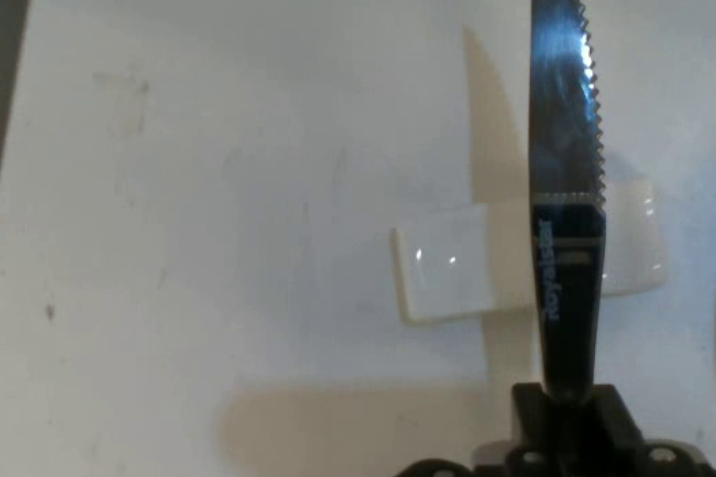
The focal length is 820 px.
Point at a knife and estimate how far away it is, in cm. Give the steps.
Position in the image: (568, 218)
Endpoints: (530, 184), (601, 182)
Size in the image = sqrt((601 - 530)^2 + (184 - 182)^2) = 71 px
Actual size: about 1.3 cm
Depth = focal length * actual size / size in the image = 820 * 1.3 / 71 = 15.0 cm
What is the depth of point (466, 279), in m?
0.24
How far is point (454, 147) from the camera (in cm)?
25.2
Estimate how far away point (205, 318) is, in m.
0.26
